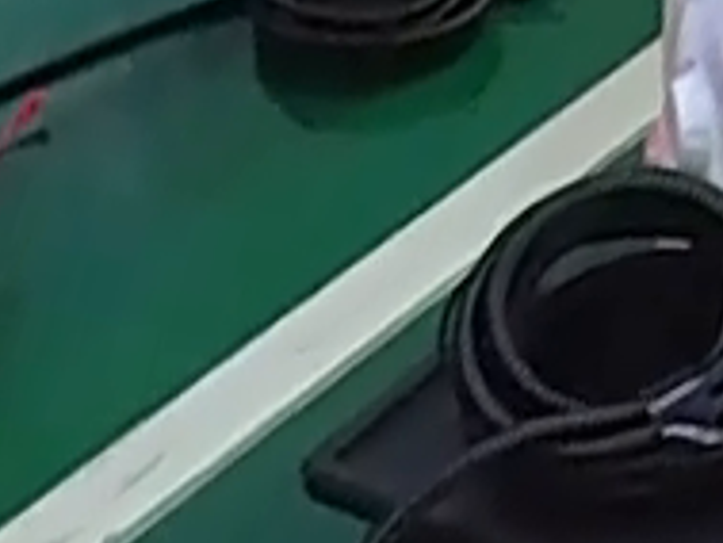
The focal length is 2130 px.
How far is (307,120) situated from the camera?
1002 mm

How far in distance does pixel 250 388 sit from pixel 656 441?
0.273 m

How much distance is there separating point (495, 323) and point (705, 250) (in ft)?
0.294

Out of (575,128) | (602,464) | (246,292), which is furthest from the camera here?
(246,292)

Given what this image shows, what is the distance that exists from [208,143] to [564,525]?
1.523ft

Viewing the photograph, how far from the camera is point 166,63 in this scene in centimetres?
101.0

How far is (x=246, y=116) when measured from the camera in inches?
39.36

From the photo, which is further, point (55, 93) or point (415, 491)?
point (55, 93)

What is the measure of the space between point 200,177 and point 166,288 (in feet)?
0.197

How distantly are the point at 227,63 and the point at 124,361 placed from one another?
0.513 feet

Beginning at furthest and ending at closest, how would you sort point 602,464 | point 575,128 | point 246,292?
point 246,292, point 575,128, point 602,464

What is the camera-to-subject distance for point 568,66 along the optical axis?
1080 mm

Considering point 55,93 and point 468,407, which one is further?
point 55,93

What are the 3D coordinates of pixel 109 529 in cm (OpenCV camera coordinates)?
(-9.1, 9.3, 77.6)

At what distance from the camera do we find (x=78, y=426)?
3.351 ft

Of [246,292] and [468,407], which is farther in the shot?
[246,292]

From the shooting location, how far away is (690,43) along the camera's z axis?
74.4 centimetres

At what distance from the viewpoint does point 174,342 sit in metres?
1.046

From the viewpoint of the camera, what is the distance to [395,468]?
23.91 inches

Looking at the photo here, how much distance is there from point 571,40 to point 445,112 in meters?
0.094

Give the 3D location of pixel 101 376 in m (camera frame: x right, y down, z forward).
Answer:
(-0.125, 0.051, 1.039)

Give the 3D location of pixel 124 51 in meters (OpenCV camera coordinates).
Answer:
(-0.112, -0.104, 1.034)

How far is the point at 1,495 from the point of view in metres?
1.001
